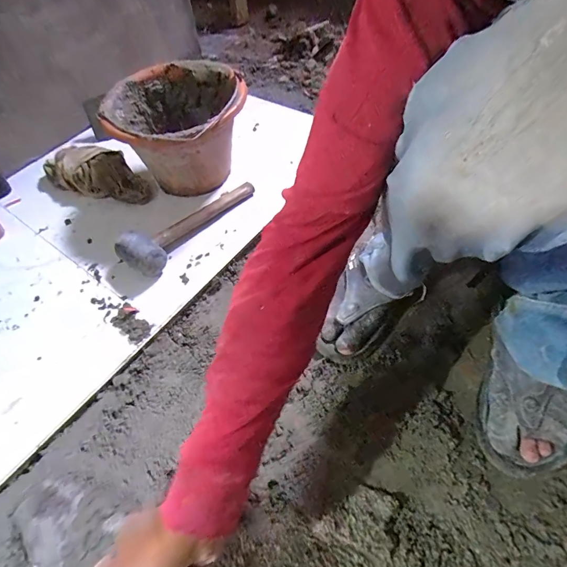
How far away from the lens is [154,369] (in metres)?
0.523

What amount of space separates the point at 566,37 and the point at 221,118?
503 mm

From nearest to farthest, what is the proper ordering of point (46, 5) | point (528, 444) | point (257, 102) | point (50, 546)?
point (50, 546) → point (528, 444) → point (46, 5) → point (257, 102)

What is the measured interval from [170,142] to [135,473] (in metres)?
0.465

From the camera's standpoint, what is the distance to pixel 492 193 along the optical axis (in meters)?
0.188

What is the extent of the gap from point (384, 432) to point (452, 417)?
0.095 meters

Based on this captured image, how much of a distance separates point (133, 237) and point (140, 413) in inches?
11.21

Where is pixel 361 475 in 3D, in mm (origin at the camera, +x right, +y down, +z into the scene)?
(92, 228, 431)

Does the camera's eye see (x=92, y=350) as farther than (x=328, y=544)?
Yes

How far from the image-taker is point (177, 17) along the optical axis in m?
0.953

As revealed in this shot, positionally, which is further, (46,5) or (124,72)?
(124,72)

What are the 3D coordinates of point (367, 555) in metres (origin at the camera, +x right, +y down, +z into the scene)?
(0.088, 0.286, 0.383)

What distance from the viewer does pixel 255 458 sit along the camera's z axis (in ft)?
0.989

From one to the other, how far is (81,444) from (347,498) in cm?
34.1

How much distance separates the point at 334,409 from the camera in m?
0.479

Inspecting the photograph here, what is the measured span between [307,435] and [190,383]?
178 mm

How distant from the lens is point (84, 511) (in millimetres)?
408

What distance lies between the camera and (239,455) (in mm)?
289

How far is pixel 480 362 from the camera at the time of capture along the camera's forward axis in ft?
1.734

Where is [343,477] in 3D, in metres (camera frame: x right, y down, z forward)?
(0.070, 0.229, 0.429)

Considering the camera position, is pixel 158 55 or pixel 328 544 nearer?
pixel 328 544

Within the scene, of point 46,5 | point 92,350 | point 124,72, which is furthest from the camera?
point 124,72

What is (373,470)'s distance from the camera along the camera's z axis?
435 mm
